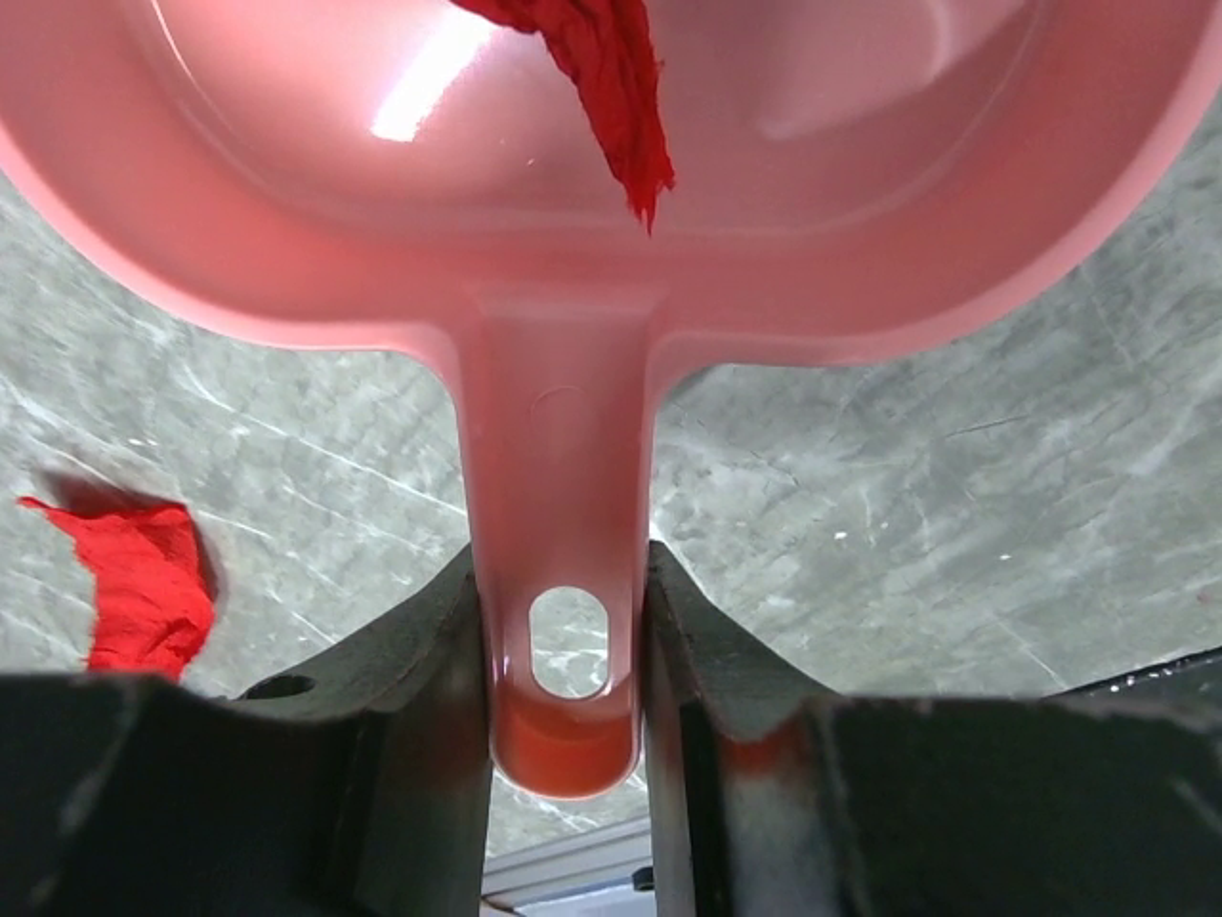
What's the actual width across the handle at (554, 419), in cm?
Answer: ~2.5 cm
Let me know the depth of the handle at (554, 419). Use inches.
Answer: ~4.0 in
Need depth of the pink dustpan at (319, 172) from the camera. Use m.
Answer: ~0.116 m
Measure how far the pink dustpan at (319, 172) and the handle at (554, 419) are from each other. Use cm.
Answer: ~5.7 cm
